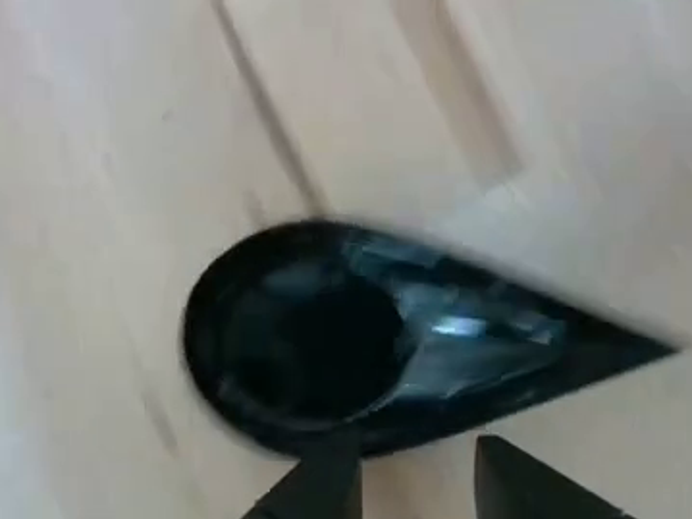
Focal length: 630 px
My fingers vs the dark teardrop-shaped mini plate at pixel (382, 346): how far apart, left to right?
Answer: left by 0.3 inches
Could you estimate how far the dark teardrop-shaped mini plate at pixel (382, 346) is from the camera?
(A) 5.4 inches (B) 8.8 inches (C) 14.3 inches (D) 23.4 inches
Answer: (A) 5.4 inches
